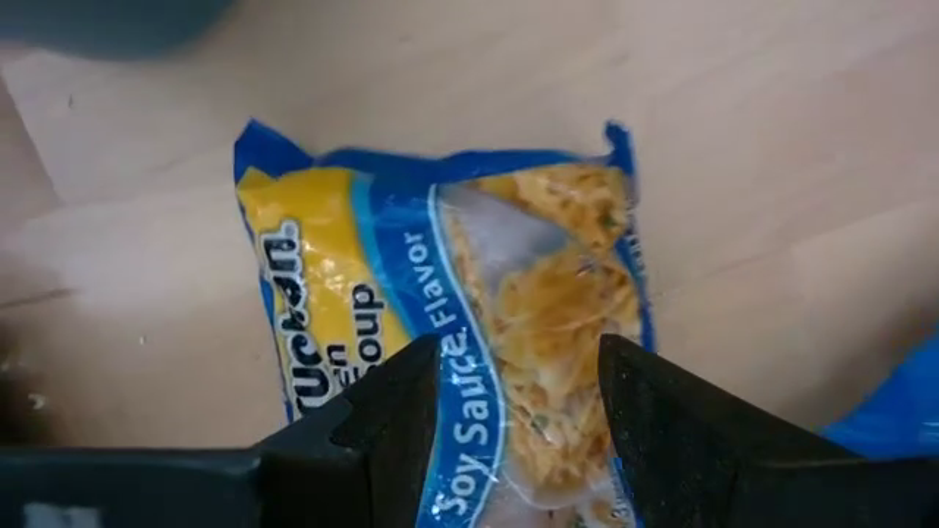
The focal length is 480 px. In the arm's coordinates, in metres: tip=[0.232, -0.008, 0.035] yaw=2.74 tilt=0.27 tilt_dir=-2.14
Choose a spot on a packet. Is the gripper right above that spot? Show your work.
Packet: at (360, 247)
Where the gripper would land: (496, 311)
Offset right in the image ≈ -0.041 m
Offset up in the image ≈ 0.024 m
Image right, in the arm's axes = (cos(yaw), sin(yaw)) = (cos(2.74), sin(2.74)) = (-0.920, 0.391)
Image up, in the arm's axes = (-sin(yaw), cos(yaw)) = (-0.391, -0.920)
Move = offset right × image right + offset up × image up = -0.041 × (-0.920, 0.391) + 0.024 × (-0.391, -0.920) = (0.028, -0.038) m
Goal = tip + move = (0.232, -0.008) + (0.028, -0.038) = (0.260, -0.046) m
Distance to move = √(0.028² + (-0.038)²) = 0.047 m
Lined up (within 0.02 m)? 0.047 ≥ 0.02, so no
